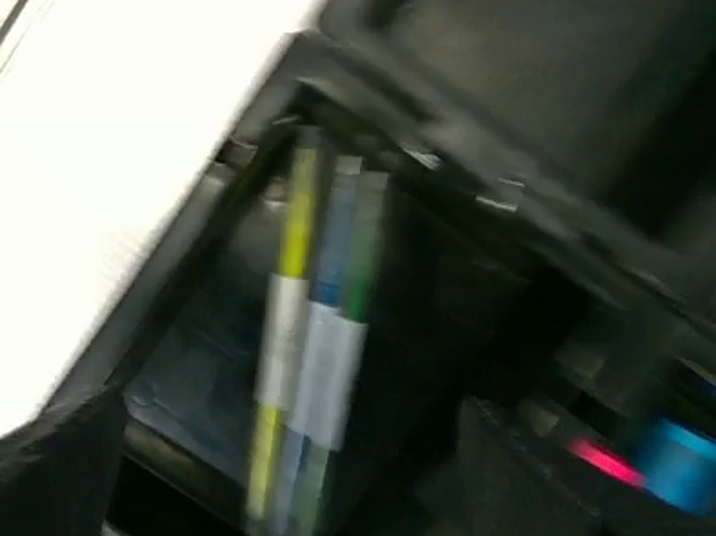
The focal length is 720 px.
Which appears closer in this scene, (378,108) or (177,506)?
(378,108)

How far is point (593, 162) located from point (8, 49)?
21.6 cm

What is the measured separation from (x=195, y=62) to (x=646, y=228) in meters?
0.16

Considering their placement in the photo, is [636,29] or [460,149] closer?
[460,149]

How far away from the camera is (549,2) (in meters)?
0.26

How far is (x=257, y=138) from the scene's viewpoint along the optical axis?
0.18m

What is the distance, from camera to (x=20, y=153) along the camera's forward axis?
0.26 m

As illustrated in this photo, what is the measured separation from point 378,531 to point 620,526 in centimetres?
20.6

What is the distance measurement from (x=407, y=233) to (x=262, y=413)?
8.5 centimetres

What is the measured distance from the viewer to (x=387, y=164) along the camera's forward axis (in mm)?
254

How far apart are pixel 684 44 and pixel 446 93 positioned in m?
0.13

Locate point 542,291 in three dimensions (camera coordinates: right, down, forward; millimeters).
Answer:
(62, 8, 245)

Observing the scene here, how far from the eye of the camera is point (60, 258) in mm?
261

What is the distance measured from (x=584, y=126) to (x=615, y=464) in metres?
0.12

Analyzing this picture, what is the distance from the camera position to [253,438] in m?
0.27

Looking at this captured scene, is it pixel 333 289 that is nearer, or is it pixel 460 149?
pixel 460 149

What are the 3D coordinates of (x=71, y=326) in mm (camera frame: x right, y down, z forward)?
(-108, 22, 263)

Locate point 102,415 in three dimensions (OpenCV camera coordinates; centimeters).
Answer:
(-5.1, 2.9, 13.7)

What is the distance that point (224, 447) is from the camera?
0.27m

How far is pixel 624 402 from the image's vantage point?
195mm

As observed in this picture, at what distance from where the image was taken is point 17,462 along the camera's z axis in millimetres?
98
